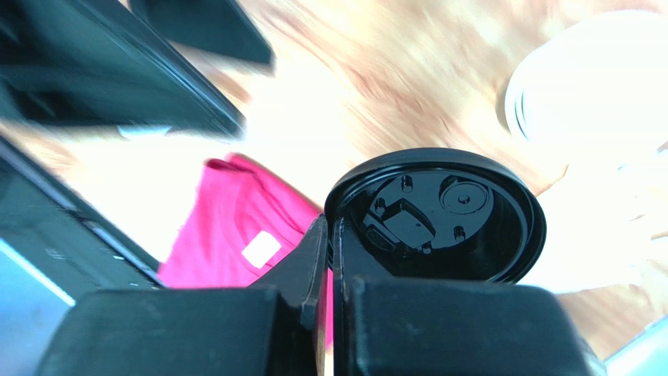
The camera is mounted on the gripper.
1. What depth does the camera see the spot at pixel (466, 204) at? No need to be exact. Reply in plain English.
137 mm.
2. What depth does the camera see the black lid at (446, 215) at? No need to be exact. Reply in plain English.
142 mm.
3. What depth does the camera see the spot at pixel (99, 28) at? No need to be exact. Reply in plain English.
107 mm.
